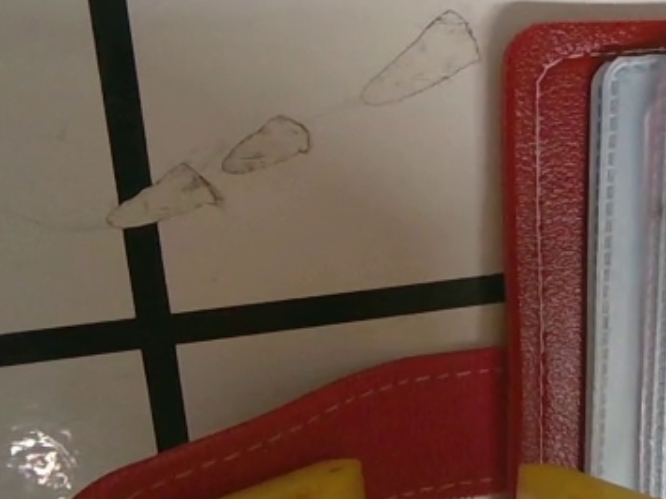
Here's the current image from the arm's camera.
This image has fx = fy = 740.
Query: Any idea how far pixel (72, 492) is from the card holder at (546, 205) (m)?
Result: 0.068m or so.
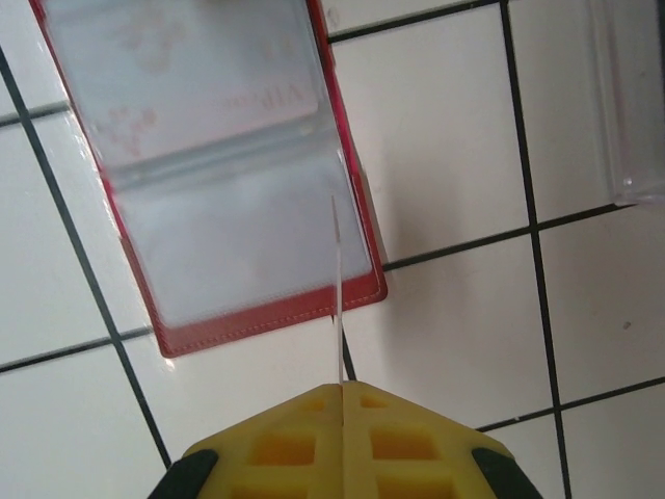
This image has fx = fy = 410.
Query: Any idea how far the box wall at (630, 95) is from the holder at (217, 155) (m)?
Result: 0.180m or so.
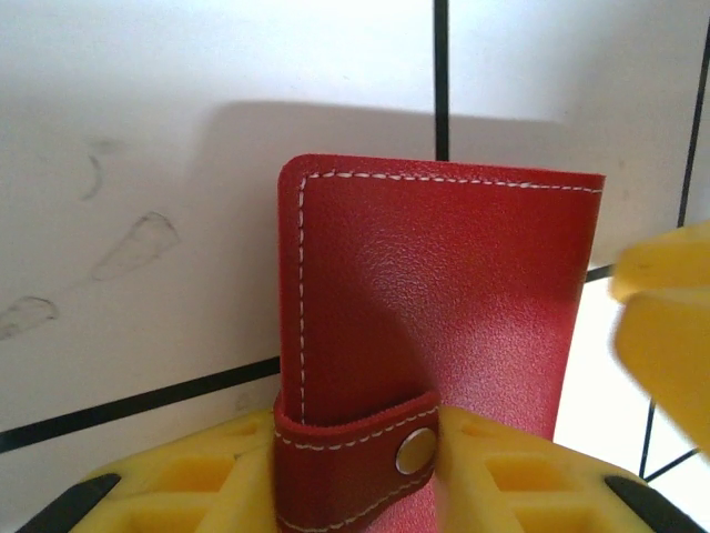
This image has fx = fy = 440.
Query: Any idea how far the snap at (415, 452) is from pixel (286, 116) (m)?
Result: 0.067m or so.
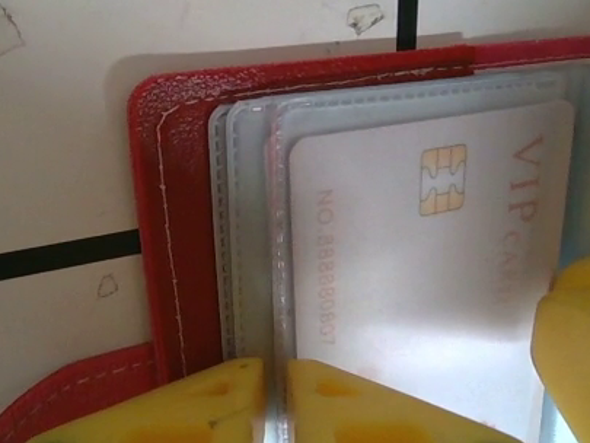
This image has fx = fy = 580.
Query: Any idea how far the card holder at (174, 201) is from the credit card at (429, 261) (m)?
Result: 0.044m or so.
